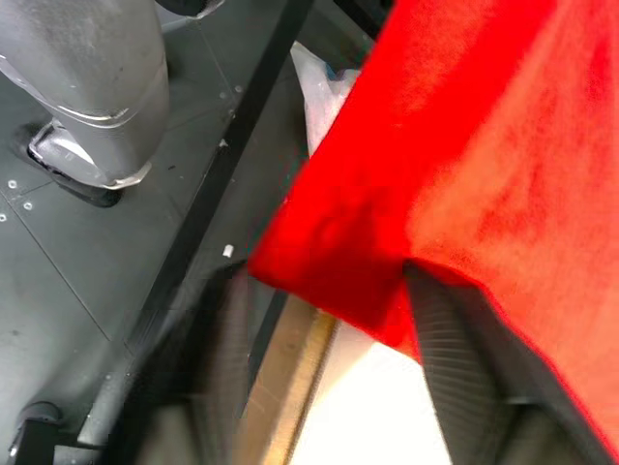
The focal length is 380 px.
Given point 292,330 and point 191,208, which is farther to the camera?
point 191,208

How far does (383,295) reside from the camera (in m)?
0.100

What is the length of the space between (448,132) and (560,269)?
0.063 meters

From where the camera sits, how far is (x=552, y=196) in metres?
0.126

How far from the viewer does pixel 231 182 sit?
77.3cm

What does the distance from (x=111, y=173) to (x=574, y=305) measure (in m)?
0.388

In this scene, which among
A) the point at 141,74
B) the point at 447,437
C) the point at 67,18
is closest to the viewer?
the point at 447,437

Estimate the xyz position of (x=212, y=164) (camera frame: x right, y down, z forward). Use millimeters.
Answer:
(-196, -135, 751)

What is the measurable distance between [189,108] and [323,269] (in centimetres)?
72.1

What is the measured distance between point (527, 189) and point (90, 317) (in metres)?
0.697

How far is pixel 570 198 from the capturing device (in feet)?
0.419

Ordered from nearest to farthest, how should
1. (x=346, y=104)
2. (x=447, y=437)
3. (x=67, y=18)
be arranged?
(x=447, y=437) → (x=346, y=104) → (x=67, y=18)

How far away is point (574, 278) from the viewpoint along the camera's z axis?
0.125 m

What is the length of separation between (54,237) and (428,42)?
2.241ft

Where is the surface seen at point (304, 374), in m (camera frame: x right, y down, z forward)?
(-0.002, 0.038, 0.101)

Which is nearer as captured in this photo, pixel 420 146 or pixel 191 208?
pixel 420 146

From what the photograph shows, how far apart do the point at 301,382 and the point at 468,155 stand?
0.258 ft

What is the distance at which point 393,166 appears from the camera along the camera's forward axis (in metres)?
0.102

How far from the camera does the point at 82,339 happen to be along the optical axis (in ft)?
2.057

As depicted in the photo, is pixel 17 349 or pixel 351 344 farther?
pixel 17 349

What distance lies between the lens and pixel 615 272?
0.125m

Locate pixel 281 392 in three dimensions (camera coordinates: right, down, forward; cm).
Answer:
(-0.8, 4.5, 10.5)

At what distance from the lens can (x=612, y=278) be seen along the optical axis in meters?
0.125
